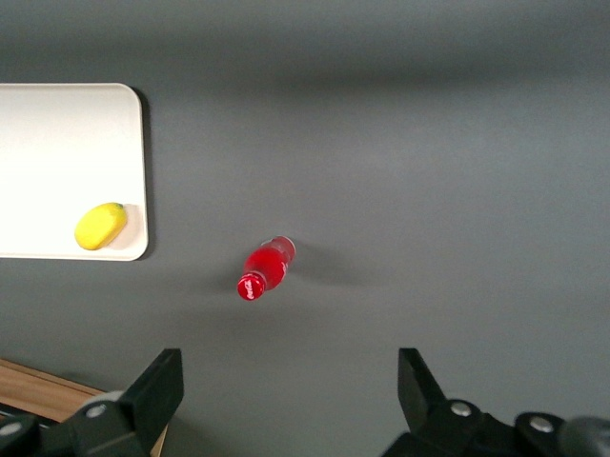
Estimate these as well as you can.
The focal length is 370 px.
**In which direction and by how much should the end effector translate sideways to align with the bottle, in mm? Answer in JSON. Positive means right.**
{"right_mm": -43}

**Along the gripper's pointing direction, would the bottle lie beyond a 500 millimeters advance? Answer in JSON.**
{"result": false}

